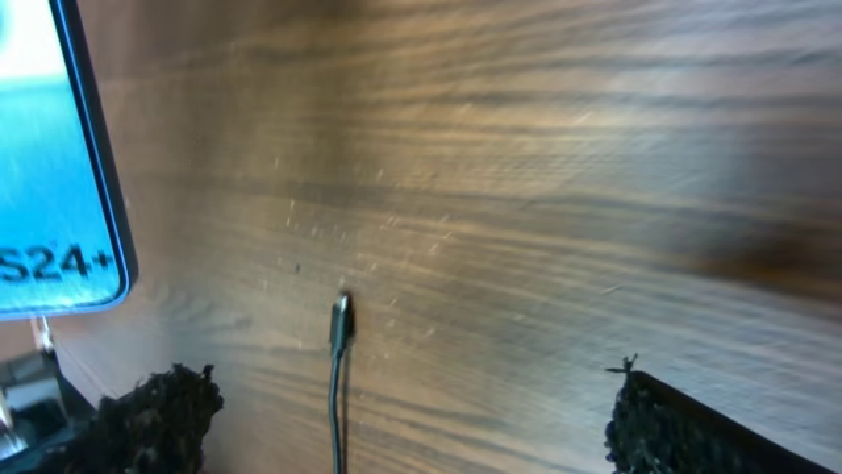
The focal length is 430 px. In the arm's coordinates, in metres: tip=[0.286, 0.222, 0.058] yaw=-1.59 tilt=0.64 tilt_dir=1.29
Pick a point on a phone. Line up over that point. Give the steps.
Phone: pixel (69, 262)
Going straight down, the gripper lands at: (532, 292)
Error right in the image ≈ -0.079 m
Error up in the image ≈ 0.025 m
Image right, in the arm's axes = (cos(yaw), sin(yaw)) = (cos(-1.59), sin(-1.59)) = (-0.019, -1.000)
Image up, in the arm's axes = (-sin(yaw), cos(yaw)) = (1.000, -0.019)
Move = error right × image right + error up × image up = -0.079 × (-0.019, -1.000) + 0.025 × (1.000, -0.019) = (0.027, 0.079) m
Target = tip + move = (0.286, 0.222) + (0.027, 0.079) = (0.313, 0.301) m
Length of the move = √(0.027² + 0.079²) = 0.083 m
Lined up to begin with (within 0.02 m)? 0.083 ≥ 0.02, so no
